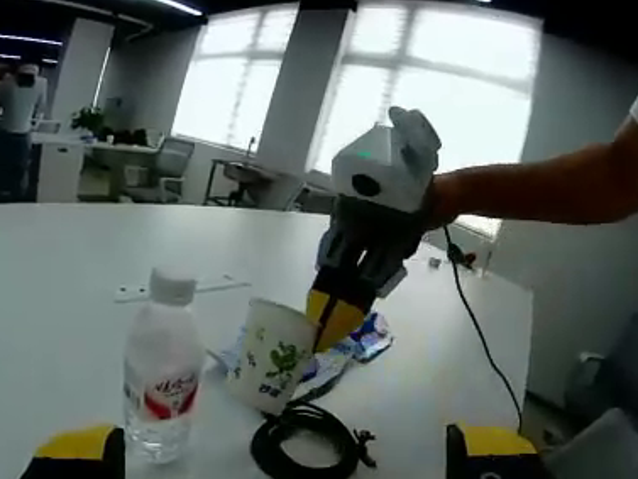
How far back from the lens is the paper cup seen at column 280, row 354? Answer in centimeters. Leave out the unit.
26.6
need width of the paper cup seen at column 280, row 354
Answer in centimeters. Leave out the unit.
5.3
